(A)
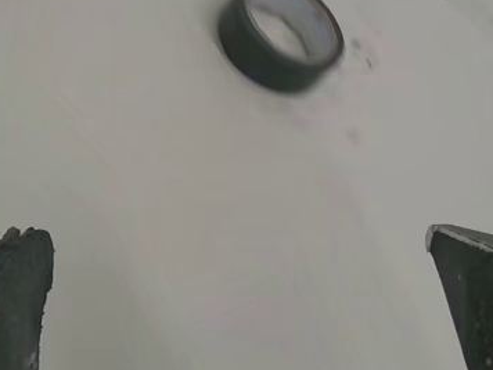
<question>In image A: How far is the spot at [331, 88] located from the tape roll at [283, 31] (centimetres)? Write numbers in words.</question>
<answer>three centimetres</answer>
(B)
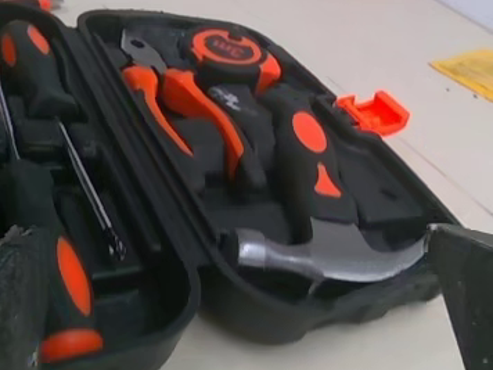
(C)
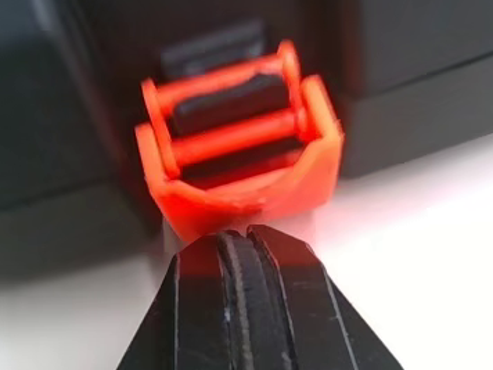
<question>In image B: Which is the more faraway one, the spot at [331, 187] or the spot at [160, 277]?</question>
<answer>the spot at [331, 187]</answer>
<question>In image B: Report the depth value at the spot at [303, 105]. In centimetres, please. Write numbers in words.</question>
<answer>thirty-three centimetres</answer>
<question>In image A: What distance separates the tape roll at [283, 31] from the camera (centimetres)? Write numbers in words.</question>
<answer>twenty-two centimetres</answer>
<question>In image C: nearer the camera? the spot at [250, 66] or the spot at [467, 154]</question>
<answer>the spot at [250, 66]</answer>
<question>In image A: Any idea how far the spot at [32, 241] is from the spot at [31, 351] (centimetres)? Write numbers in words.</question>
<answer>two centimetres</answer>
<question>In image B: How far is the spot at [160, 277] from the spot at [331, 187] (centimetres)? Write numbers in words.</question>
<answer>ten centimetres</answer>
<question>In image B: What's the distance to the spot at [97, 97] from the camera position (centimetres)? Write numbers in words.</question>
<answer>twenty-seven centimetres</answer>
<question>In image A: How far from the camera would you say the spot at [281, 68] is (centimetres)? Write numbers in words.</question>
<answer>twenty-one centimetres</answer>
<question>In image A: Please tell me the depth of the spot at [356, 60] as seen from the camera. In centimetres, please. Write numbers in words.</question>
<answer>twenty-four centimetres</answer>
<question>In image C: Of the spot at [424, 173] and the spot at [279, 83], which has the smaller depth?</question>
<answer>the spot at [279, 83]</answer>
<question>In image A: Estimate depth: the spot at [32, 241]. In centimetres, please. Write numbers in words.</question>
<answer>nine centimetres</answer>
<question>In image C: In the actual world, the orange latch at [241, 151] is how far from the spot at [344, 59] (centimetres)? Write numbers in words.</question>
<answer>two centimetres</answer>
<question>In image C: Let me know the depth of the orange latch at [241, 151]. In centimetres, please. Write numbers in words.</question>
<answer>eight centimetres</answer>
